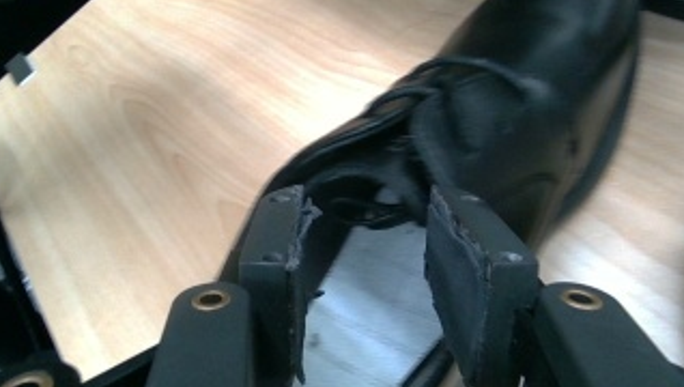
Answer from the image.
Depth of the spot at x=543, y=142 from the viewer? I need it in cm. roughly 14.6 centimetres
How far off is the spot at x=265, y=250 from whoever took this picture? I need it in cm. roughly 7.7 centimetres
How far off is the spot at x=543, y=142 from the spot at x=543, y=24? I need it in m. roughly 0.059 metres
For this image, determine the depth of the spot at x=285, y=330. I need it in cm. roughly 7.4 centimetres
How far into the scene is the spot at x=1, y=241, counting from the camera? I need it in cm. roughly 35.0 centimetres
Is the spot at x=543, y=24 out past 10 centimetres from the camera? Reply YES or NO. YES
